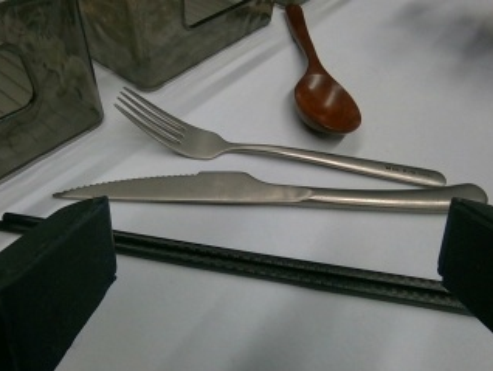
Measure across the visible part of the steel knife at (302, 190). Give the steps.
Physical size: about 21.6 cm
Opposite edges: (97, 183), (486, 198)
Apparent size = sqrt((486 - 97)^2 + (198 - 183)^2) = 389 px
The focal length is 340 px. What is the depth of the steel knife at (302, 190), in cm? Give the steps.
Distance = focal length * physical size / apparent size = 340 * 21.6 / 389 = 18.9 cm
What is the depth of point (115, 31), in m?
0.199
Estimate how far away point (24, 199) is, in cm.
16.3
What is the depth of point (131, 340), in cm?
13.0
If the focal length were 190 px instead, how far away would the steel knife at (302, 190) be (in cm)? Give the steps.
Distance = focal length * physical size / apparent size = 190 * 21.6 / 389 = 10.6 cm
